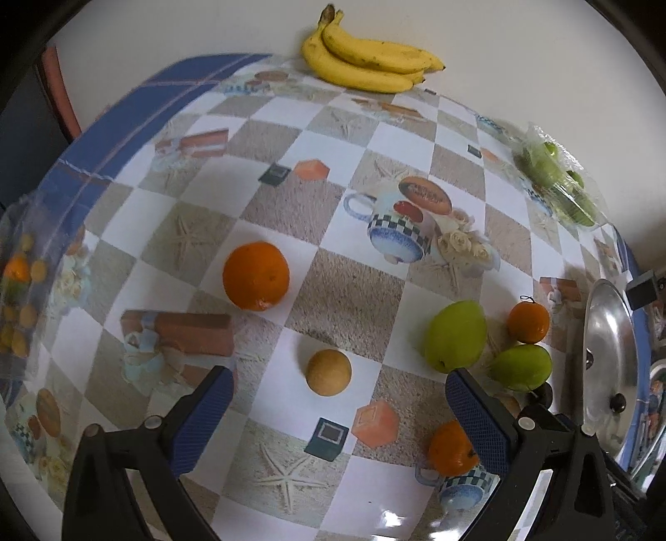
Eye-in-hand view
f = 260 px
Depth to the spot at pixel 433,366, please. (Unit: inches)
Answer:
About 5.6 in from the camera.
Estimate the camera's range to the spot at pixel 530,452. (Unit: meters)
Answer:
0.048 m from the camera.
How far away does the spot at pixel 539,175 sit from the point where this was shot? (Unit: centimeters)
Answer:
It's about 24.6 cm away.
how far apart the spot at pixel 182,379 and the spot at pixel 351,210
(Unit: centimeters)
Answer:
Close to 17.1 cm.
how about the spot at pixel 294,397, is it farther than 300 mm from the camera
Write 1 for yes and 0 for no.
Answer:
0
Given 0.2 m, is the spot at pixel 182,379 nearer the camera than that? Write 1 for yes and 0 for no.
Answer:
1
